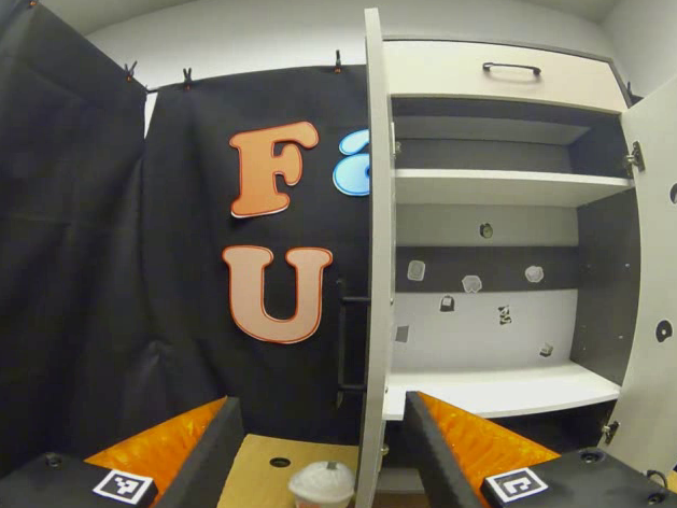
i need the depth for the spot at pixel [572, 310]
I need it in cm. 69.9cm
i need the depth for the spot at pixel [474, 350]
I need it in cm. 73.6cm
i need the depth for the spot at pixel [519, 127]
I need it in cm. 61.5cm
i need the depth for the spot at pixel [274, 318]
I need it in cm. 99.0cm
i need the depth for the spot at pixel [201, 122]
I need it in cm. 100.3cm
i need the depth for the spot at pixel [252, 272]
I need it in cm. 99.3cm
